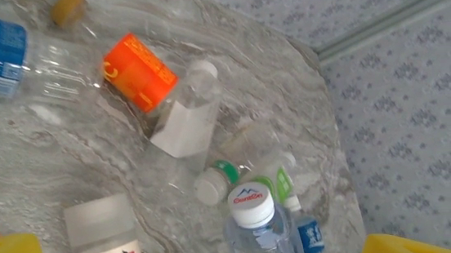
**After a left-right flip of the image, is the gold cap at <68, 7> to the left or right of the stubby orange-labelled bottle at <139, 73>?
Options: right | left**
right

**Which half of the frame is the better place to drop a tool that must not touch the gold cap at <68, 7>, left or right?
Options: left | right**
right

